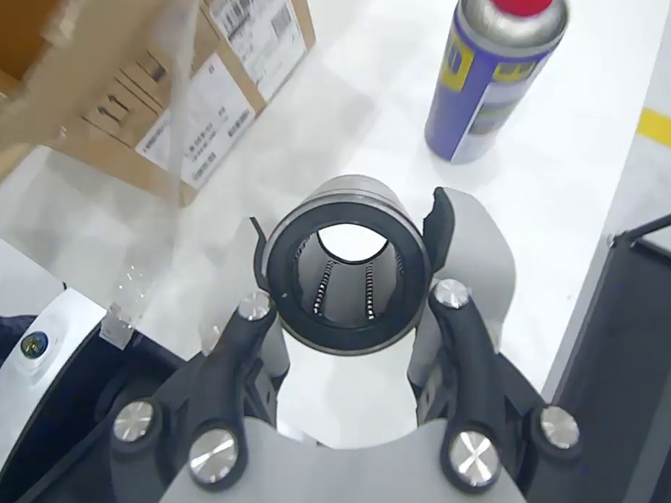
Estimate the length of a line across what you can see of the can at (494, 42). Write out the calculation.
Physical size ≈ 5.9 cm
Edges: (453, 15), (539, 71)
Apparent size = √((539 - 453)² + (71 - 15)²) = 103 px
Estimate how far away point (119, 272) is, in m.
0.344
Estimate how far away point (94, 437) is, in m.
0.578
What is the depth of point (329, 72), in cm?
36.6
